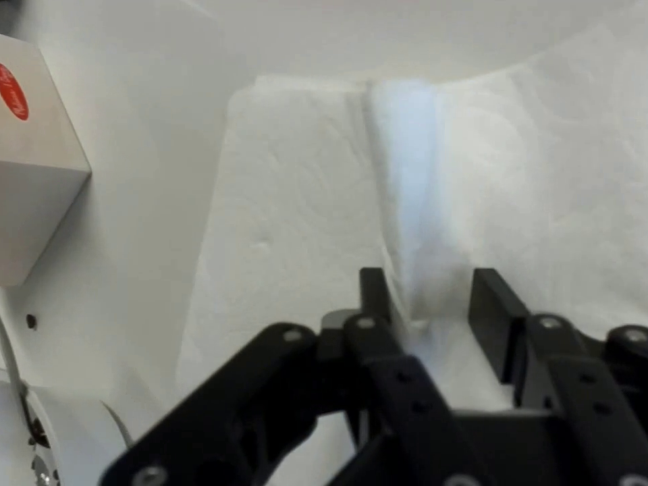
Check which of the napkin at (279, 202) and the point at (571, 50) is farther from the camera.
the napkin at (279, 202)
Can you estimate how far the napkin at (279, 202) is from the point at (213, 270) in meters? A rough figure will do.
0.05 metres
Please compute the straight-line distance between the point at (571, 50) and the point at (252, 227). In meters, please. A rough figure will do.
0.14 metres
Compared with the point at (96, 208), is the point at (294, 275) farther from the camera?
no
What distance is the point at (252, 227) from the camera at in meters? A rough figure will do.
0.22 metres
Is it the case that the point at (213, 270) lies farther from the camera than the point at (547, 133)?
yes
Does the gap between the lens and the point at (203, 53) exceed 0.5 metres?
no
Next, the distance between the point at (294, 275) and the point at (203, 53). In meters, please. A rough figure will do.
0.14 metres
